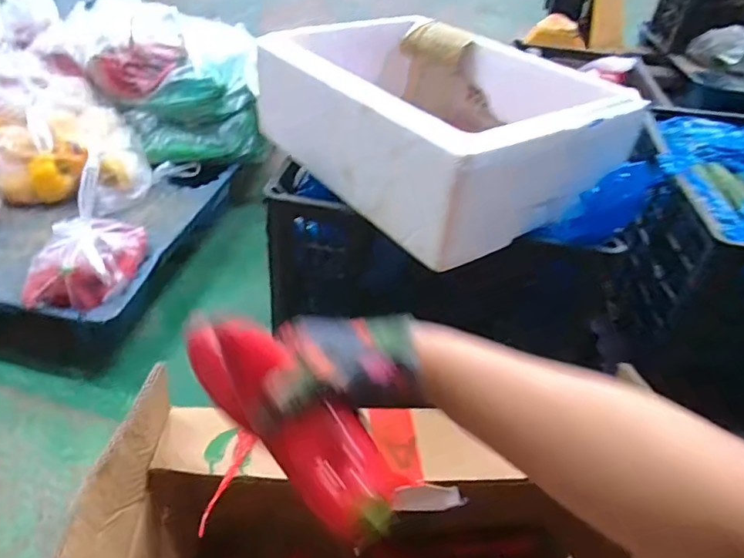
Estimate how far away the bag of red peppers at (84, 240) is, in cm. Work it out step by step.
Endpoints: (99, 162), (22, 303)
Real size ≈ 29.1 cm
Size in the image = √((99 - 22)² + (303 - 162)²) = 161 px
Focal length ≈ 530 px
Distance from the camera = focal length · real size / size in the image = 530 · 29.1 / 161 = 95.8 cm
